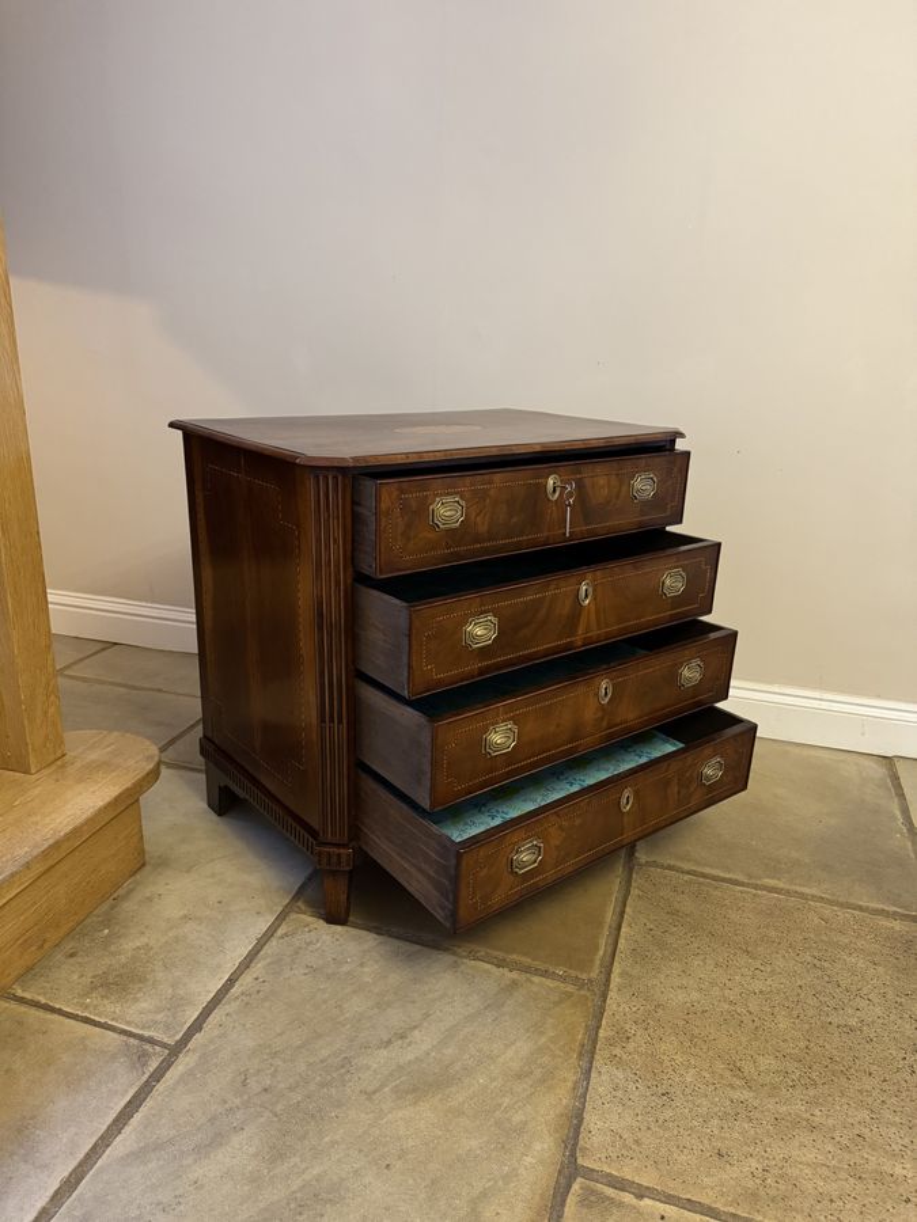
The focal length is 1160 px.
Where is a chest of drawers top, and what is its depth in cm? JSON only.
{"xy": [424, 436], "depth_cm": 200.0}
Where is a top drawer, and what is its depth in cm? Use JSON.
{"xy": [508, 509], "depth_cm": 189.4}
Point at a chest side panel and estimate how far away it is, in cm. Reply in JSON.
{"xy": [257, 617], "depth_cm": 206.9}
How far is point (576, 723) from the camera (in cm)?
200.9
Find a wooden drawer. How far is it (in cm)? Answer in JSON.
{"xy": [556, 820], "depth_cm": 196.0}
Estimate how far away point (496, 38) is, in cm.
258.4
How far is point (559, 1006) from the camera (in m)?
1.900
